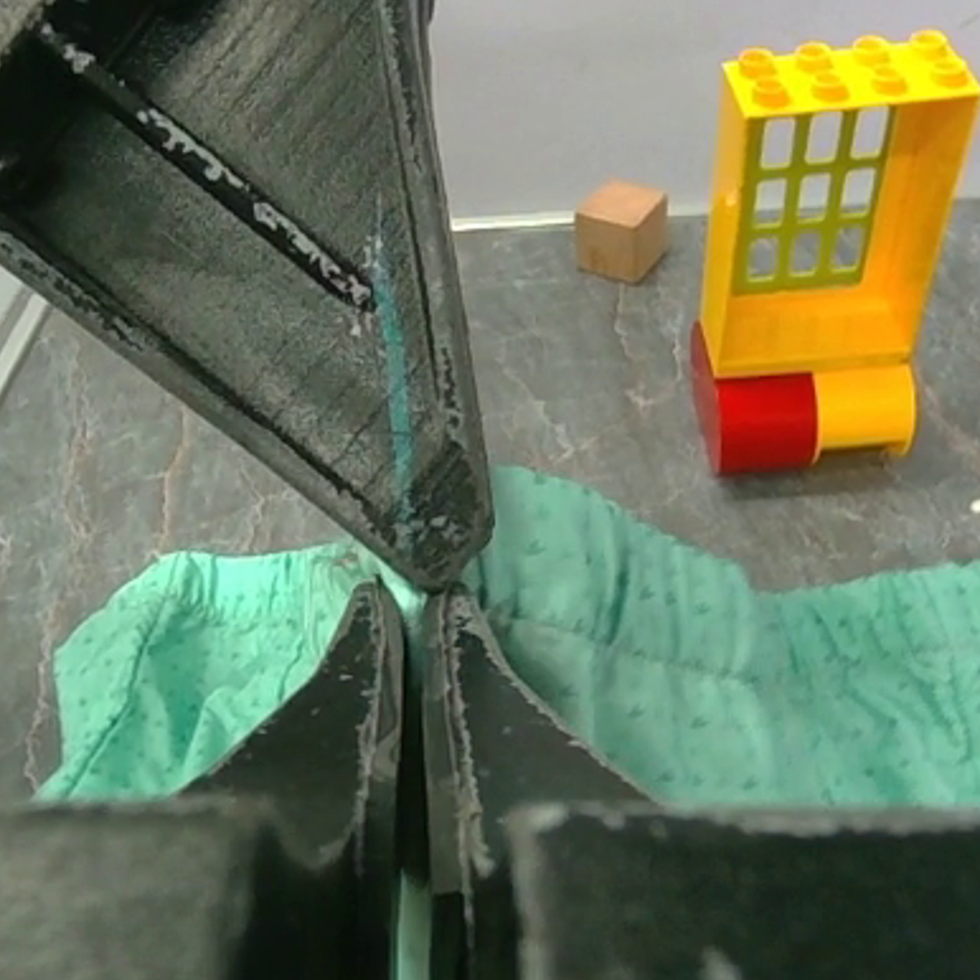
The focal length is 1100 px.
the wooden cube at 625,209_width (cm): 4.0
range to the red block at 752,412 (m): 0.364
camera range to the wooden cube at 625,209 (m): 0.464
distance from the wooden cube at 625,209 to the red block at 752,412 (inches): 5.4
